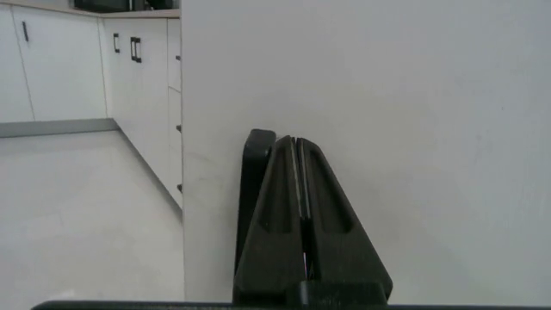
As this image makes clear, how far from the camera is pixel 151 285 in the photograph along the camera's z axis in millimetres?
889

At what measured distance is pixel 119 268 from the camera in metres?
0.941

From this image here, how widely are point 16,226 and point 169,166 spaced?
604 mm

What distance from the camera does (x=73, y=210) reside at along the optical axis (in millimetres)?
1211

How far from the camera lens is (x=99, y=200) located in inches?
51.98

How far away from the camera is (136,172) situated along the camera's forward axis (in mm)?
1652

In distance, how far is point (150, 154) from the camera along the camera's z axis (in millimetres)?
1385

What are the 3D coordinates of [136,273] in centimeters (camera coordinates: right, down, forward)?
(-46.3, 39.4, 93.0)

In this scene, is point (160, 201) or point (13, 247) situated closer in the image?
point (13, 247)

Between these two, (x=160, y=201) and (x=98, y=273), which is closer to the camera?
(x=98, y=273)

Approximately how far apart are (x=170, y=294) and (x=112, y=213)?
1.836 ft

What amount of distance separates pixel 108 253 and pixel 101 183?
0.610 meters

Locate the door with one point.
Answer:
[388, 86]

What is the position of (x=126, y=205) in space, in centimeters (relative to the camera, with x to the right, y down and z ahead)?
(-69.6, 23.5, 131.1)

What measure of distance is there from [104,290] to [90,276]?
0.277ft

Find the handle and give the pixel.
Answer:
(254, 172)

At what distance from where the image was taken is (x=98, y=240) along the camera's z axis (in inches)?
41.57

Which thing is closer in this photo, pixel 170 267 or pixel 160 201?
pixel 170 267

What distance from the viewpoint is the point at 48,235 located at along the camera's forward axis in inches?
41.01
